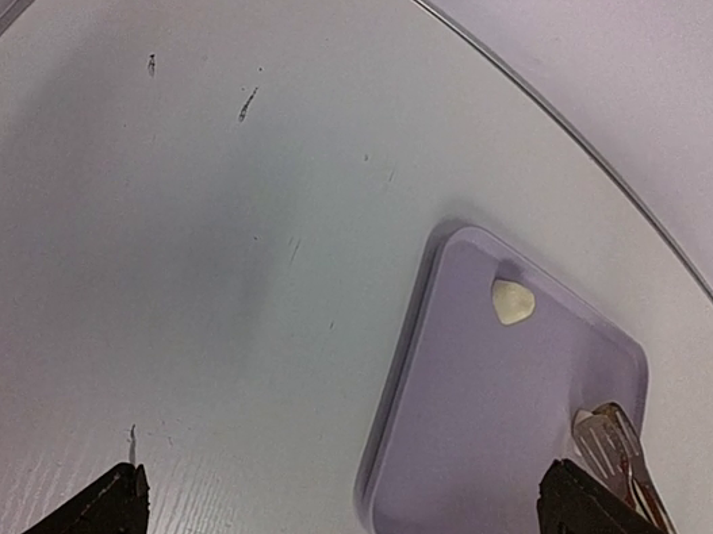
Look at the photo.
pixel (288, 246) depth value: 252mm
farther-by pixel (282, 38) vs pixel (123, 80): 57mm
distance camera to pixel (620, 440): 334mm
pixel (382, 303) distance to camera: 274mm
nearer item, pixel (186, 407) vs pixel (428, 127): pixel (186, 407)
straight-line distance pixel (620, 440) to pixel (288, 246): 321mm
3D distance between pixel (186, 407) and pixel (382, 303): 128mm
